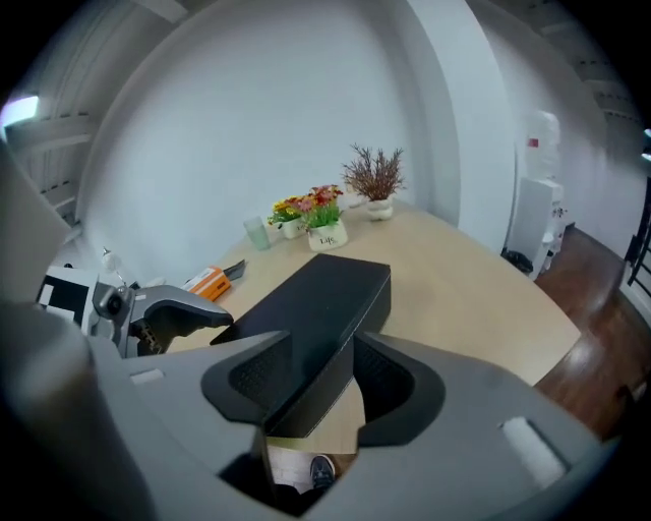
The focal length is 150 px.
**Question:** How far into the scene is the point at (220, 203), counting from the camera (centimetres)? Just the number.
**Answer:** 89.6

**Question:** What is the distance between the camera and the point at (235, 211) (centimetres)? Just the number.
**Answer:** 92.9

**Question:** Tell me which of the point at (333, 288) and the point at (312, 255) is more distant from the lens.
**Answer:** point at (312, 255)

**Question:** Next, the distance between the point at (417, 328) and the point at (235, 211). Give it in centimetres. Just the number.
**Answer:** 112.9

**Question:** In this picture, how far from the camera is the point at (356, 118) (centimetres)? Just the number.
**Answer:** 70.6

